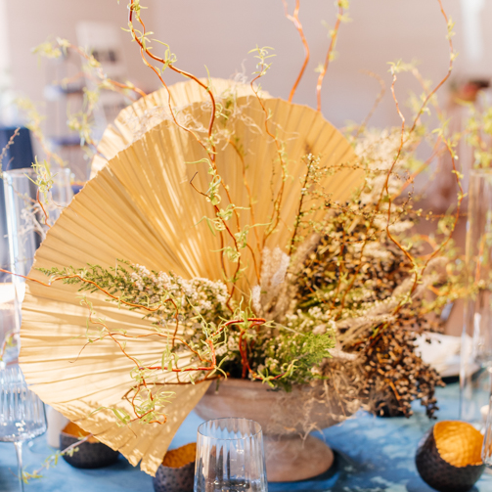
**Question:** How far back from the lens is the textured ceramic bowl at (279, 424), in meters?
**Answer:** 1.50 meters

